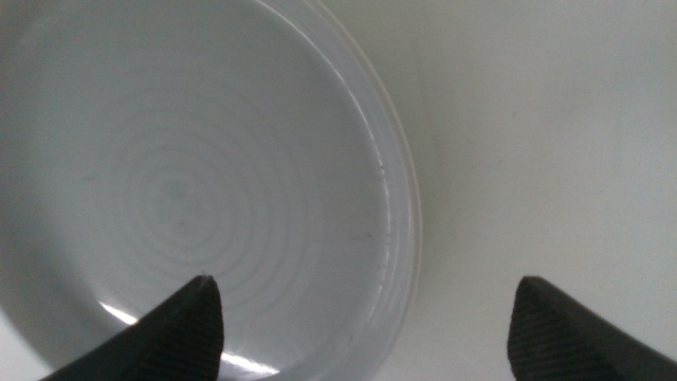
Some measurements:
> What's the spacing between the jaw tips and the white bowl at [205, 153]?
4.3 in
